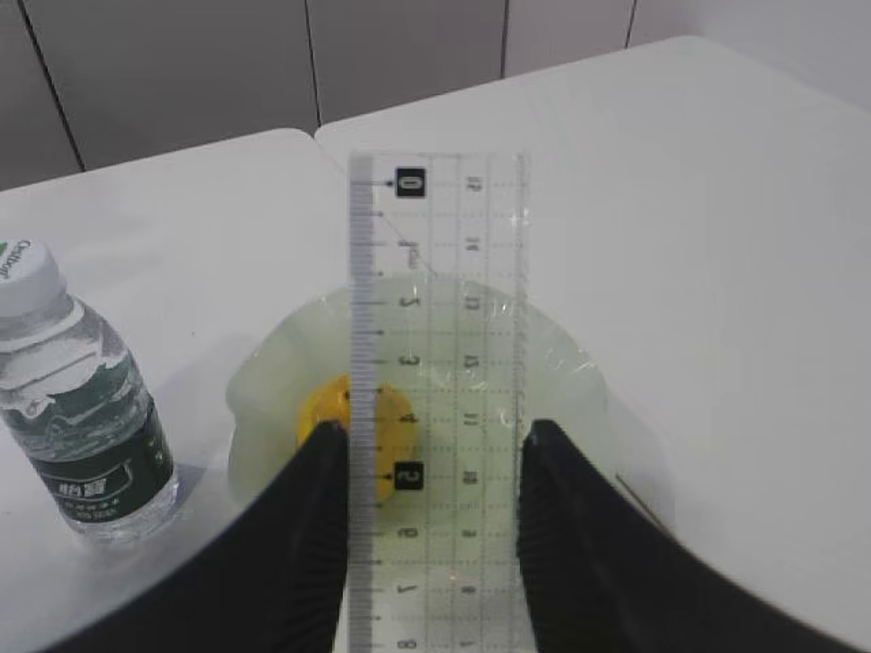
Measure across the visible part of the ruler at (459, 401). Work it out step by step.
Physical size ~ 3.3 cm
Edge pixels: (351, 403), (522, 401)
Apparent size = sqrt((522 - 351)**2 + (403 - 401)**2) = 171 px
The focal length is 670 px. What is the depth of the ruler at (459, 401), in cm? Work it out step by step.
Distance from the camera = focal length * physical size / apparent size = 670 * 3.3 / 171 = 12.9 cm
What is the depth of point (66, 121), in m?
1.06
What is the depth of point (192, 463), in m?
0.41
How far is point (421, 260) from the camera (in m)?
0.12
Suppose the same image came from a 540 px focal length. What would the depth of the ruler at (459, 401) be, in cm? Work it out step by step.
Distance from the camera = focal length * physical size / apparent size = 540 * 3.3 / 171 = 10.4 cm
